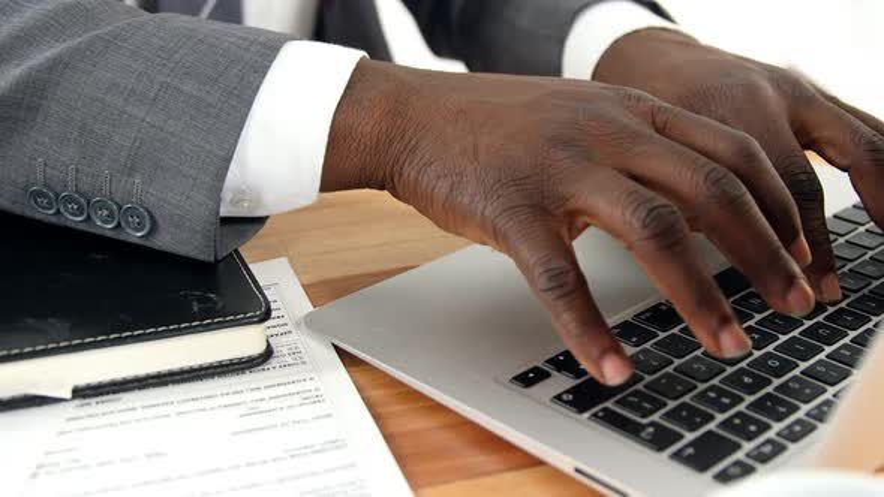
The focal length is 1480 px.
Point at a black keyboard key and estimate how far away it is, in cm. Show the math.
Pixel: (639, 430)
Endpoints: (594, 413), (676, 442)
Apparent span = √((676 − 594)² + (442 − 413)²) = 87 px
True span ≈ 2.8 cm
Depth = focal length × true span ÷ apparent span = 1480 × 2.8 ÷ 87 = 47.6 cm
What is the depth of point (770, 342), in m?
0.53
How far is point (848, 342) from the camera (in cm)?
53.0
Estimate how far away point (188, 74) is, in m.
0.59
